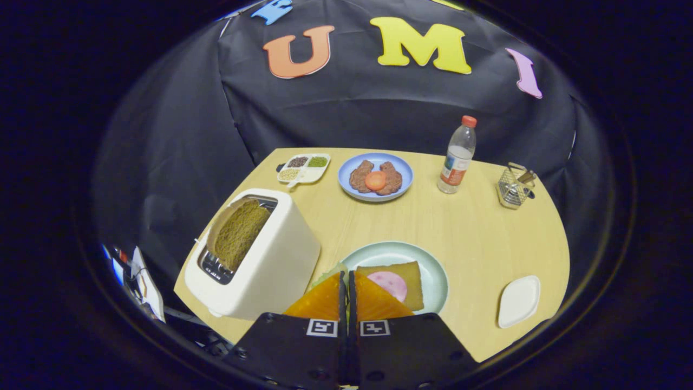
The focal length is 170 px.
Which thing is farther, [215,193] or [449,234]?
[215,193]

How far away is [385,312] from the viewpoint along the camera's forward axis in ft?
0.250

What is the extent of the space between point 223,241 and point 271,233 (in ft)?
0.207

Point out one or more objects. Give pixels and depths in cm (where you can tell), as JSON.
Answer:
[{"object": "pink slice", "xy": [391, 284], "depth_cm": 24.4}, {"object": "pale green plate", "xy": [433, 266], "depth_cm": 26.0}, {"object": "bread slice", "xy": [238, 233]}]

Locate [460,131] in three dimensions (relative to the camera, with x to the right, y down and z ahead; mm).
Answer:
(235, -165, 296)

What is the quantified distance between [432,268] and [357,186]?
29.2cm

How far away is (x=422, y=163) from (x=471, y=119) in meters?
0.272

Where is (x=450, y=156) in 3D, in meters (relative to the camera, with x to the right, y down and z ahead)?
(0.230, -0.112, 0.348)

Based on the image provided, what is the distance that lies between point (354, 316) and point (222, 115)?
0.924 m

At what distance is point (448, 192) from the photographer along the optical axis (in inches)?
16.39

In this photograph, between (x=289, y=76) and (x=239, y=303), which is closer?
(x=239, y=303)

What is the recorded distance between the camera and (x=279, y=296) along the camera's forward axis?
0.180m

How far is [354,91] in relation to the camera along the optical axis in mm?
544

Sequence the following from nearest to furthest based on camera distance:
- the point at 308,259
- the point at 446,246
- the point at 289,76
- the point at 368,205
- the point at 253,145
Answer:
the point at 308,259 < the point at 446,246 < the point at 368,205 < the point at 289,76 < the point at 253,145

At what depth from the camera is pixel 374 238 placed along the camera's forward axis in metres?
0.350

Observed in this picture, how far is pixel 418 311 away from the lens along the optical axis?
0.210 meters

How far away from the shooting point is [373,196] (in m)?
0.432

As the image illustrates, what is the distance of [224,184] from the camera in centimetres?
69.2
